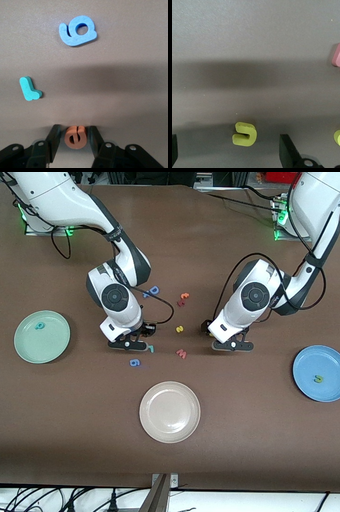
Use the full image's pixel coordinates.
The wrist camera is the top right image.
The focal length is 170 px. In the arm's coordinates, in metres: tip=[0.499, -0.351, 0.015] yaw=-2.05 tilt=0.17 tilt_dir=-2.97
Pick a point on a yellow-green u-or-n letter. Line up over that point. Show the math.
Yellow-green u-or-n letter: pixel (244, 134)
Where the gripper would land: (227, 124)
Gap right in the picture ≈ 0.017 m
Gap up in the picture ≈ -0.014 m
Picture right, in the arm's axes = (cos(yaw), sin(yaw)) = (cos(-2.05), sin(-2.05)) = (-0.461, -0.887)
Picture up, in the arm's axes = (-sin(yaw), cos(yaw)) = (0.887, -0.461)
Move = gap right × picture right + gap up × picture up = 0.017 × (-0.461, -0.887) + (-0.014) × (0.887, -0.461) = (-0.020, -0.009) m
Goal = tip + move = (0.499, -0.351) + (-0.020, -0.009) = (0.479, -0.360) m
Length of the move = √((-0.020)² + (-0.009)²) = 0.022 m
Lined up to begin with (within 0.02 m)? 0.022 ≥ 0.02, so no
